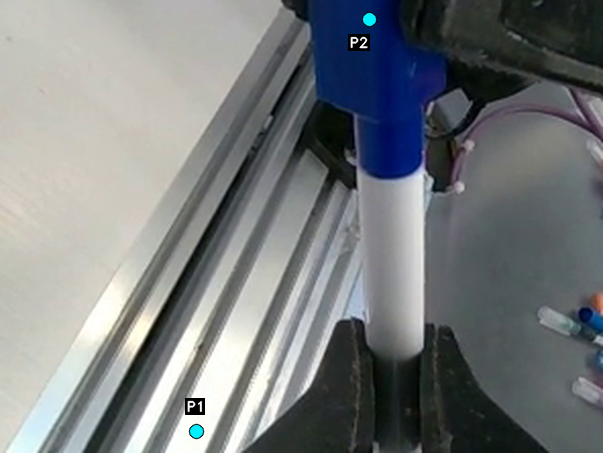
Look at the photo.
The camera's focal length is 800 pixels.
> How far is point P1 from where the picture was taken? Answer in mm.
401
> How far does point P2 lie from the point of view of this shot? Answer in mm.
86
